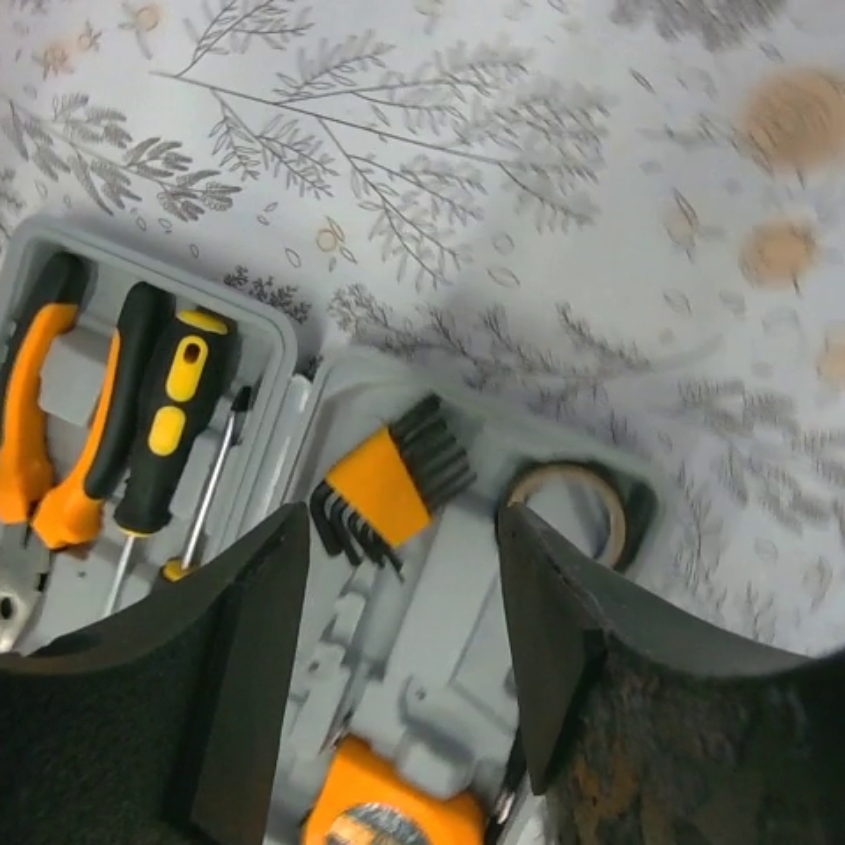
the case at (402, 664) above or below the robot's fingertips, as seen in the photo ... below
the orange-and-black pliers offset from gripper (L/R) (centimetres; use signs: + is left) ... 13.4
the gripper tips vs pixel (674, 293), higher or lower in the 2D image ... lower
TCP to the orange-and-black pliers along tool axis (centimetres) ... 5.8
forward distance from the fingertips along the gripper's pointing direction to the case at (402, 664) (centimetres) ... 0.9
